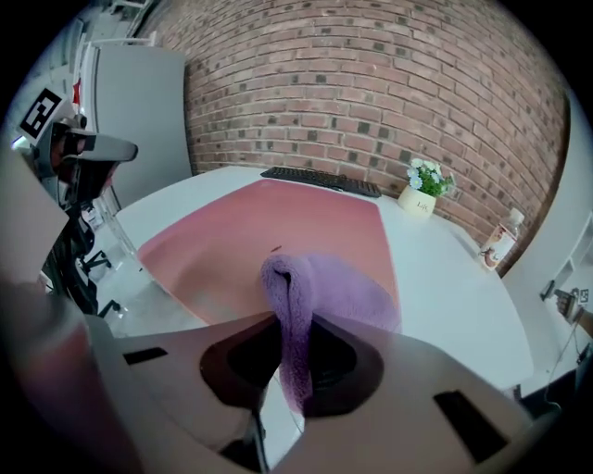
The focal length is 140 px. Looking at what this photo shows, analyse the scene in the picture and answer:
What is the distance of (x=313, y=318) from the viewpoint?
85 millimetres

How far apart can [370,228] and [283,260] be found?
24.5 centimetres

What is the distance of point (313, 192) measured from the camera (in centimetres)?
40.1

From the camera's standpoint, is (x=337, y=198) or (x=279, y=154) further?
(x=279, y=154)

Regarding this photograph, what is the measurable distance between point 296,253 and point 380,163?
0.523 metres

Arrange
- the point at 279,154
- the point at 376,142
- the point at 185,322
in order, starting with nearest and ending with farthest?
the point at 185,322 < the point at 376,142 < the point at 279,154

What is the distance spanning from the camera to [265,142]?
22.05 inches

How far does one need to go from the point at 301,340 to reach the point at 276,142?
69.5 cm

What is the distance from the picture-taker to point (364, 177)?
0.510 m

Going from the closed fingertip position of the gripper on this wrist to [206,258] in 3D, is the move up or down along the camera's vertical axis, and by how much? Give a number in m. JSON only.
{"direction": "up", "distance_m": 0.028}

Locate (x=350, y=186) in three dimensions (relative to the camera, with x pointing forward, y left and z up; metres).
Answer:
(0.432, -0.179, 0.183)

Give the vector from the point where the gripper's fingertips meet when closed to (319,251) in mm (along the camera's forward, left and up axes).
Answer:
(102, -41, 38)

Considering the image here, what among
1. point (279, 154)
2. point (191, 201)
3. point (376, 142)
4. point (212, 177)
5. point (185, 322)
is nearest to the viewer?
point (185, 322)

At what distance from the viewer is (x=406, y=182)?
0.453m

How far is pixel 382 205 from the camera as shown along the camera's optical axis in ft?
1.292

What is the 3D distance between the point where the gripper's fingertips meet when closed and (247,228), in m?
0.172

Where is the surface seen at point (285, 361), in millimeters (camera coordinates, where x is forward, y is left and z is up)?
(87, 8, -91)

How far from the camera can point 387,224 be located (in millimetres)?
297

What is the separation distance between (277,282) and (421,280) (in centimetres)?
22.7

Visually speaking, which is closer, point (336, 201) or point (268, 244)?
point (268, 244)

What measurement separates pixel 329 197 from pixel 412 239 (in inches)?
9.33

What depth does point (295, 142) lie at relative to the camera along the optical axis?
522mm

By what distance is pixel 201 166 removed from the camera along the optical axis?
0.762 m

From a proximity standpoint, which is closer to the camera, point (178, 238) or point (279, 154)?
point (178, 238)

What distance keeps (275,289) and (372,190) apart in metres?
0.474

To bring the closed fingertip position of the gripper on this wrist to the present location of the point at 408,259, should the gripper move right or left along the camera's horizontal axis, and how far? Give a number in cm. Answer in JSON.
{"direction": "right", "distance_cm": 20.4}

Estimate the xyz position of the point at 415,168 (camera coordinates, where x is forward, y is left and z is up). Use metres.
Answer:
(0.307, -0.346, 0.214)
